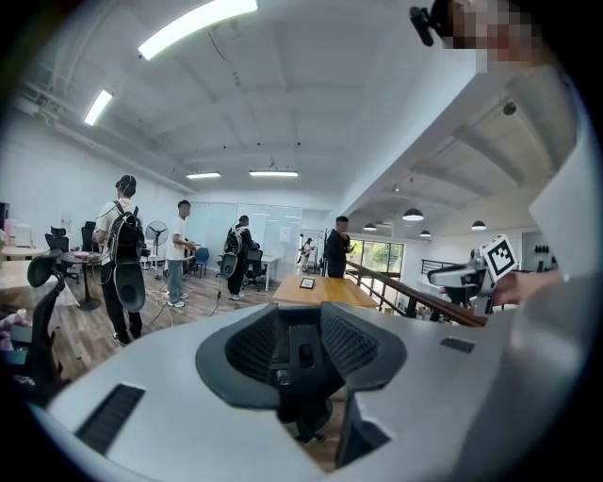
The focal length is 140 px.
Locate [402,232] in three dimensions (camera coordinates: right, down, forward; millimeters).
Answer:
(4678, -206, 5586)

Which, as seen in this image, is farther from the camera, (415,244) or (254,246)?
(415,244)

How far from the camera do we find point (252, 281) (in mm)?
3510

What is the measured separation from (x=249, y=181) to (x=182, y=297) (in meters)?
3.81

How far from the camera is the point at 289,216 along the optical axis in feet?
14.29

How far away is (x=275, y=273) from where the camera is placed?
4236 mm

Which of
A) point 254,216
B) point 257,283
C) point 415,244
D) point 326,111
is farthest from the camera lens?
point 415,244

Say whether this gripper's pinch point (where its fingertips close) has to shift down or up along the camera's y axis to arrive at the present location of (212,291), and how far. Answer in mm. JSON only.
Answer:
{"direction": "down", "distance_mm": 1121}

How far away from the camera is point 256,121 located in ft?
8.13

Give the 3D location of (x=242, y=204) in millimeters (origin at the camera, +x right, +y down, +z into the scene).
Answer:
(-1838, -1066, 4356)

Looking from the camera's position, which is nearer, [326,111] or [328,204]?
[326,111]

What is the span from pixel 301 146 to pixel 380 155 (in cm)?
237.2

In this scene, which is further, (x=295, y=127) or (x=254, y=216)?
(x=254, y=216)

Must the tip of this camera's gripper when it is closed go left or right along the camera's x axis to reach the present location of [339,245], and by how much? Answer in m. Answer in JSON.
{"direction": "right", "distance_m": 0.634}

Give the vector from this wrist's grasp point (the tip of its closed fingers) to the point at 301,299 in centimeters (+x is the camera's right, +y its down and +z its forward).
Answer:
(1.7, 52.9, 114.6)

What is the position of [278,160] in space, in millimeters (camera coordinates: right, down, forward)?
(-624, -2308, 3908)

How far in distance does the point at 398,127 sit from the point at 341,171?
10.760ft

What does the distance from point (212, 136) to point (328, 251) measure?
12.847 ft

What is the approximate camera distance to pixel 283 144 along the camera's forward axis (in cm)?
322.3

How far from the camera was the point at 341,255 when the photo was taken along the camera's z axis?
2203mm

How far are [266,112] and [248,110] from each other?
36.5cm

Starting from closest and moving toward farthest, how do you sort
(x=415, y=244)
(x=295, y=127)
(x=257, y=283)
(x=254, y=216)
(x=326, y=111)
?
(x=326, y=111), (x=295, y=127), (x=257, y=283), (x=254, y=216), (x=415, y=244)

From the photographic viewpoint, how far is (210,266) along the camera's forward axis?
4157 millimetres

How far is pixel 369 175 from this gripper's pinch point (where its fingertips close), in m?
2.25

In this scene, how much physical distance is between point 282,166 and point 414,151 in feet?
12.76

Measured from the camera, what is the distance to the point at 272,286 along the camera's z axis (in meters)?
3.64

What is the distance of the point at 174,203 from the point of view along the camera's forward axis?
3.74 m
